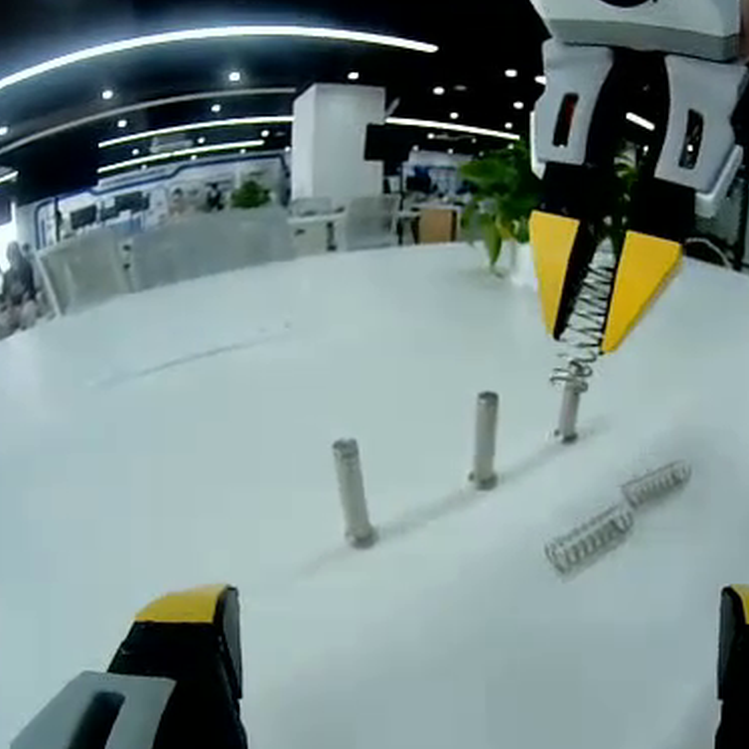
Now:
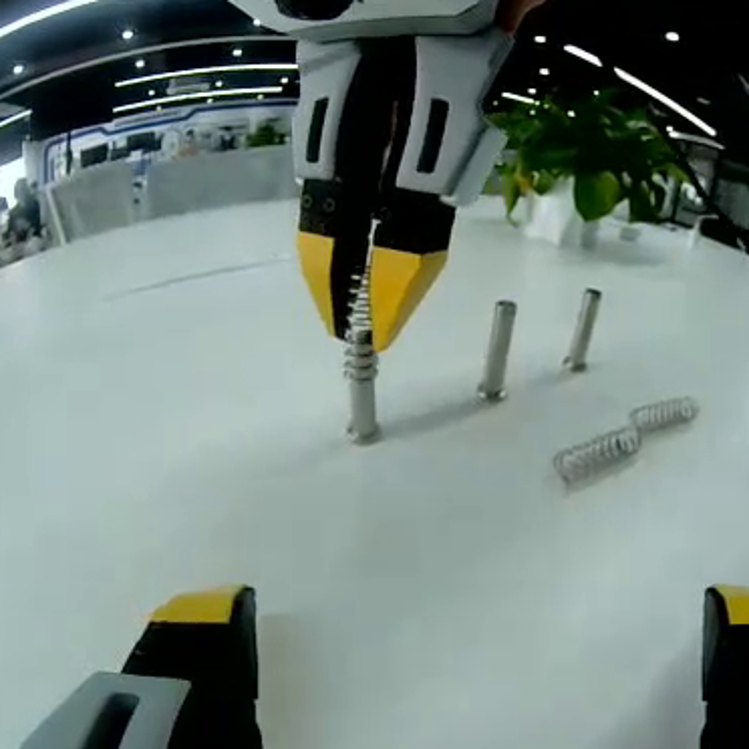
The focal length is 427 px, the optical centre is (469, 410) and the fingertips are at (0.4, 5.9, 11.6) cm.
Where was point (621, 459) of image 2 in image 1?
[615, 537]
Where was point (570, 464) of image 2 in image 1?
[563, 555]
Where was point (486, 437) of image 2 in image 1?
[480, 528]
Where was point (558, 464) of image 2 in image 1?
[551, 556]
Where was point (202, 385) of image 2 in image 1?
[204, 485]
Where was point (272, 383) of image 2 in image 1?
[271, 482]
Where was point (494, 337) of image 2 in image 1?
[479, 427]
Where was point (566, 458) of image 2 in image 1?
[558, 550]
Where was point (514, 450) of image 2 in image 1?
[508, 538]
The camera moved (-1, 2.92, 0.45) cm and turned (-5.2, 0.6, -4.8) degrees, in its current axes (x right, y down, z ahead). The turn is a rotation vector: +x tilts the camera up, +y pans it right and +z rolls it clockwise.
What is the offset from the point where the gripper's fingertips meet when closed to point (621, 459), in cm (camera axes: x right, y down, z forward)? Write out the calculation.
Same point in image 1: (615, 537)
Lens distortion: too large to triangulate
Depth: about 22.2 cm
Right of the camera: about 8.3 cm
Down from the camera: about 2.7 cm
Offset = (right, down, depth) - fingertips = (8.3, 2.7, 22.2) - (0.4, 5.9, 11.6) = (7.9, -3.2, 10.6) cm
Between the fingers? no
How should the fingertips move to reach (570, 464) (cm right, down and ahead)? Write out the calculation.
Same point in image 1: (563, 555)
Lens distortion: too large to triangulate
Depth: about 20.3 cm
Right of the camera = (x - centre x) * depth / focal length = (570 - 469) * 20.3 / 427 = 4.8 cm
Down from the camera = (y - centre y) * depth / focal length = (464 - 410) * 20.3 / 427 = 2.6 cm
Offset = (right, down, depth) - fingertips = (4.8, 2.6, 20.3) - (0.4, 5.9, 11.6) = (4.4, -3.3, 8.7) cm
Between the fingers? no
